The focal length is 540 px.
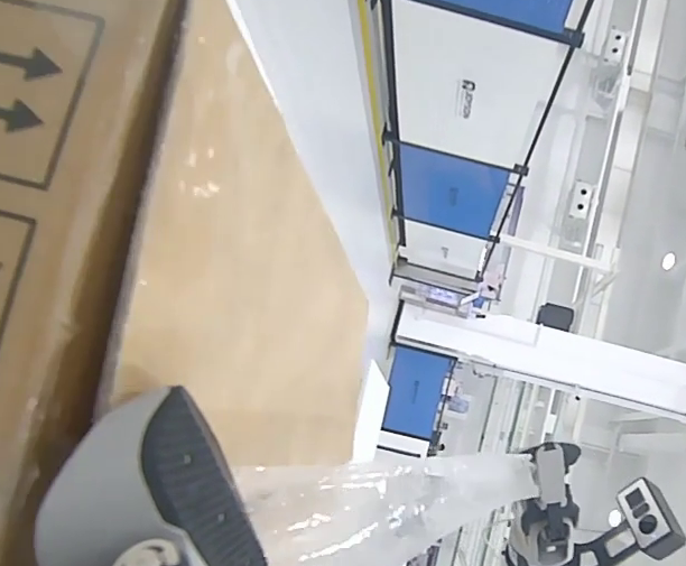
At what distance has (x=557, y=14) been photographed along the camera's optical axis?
281.1 cm

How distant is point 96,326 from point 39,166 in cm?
2.9

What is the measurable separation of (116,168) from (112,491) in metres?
0.06

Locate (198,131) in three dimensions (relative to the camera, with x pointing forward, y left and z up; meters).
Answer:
(0.133, 0.030, 0.032)

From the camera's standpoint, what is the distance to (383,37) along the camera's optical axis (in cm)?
347.2

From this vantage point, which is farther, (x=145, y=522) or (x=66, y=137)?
(x=66, y=137)

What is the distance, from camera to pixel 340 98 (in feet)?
10.49

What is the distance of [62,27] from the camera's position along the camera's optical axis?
4.41 inches

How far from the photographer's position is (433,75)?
3599mm

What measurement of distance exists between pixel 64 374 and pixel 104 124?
45 mm

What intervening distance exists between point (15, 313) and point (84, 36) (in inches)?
1.95

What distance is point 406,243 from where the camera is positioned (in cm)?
663.7

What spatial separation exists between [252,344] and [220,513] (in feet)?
0.32

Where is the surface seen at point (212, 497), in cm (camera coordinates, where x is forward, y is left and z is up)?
(9.3, 2.3, -3.7)

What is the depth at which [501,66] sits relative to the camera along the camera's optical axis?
3.29 meters

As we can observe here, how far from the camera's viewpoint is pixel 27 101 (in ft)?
0.36

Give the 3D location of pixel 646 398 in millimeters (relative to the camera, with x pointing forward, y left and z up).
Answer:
(7314, -4557, -1643)

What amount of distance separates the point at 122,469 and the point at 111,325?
0.134ft

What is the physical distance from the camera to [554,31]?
2.93m
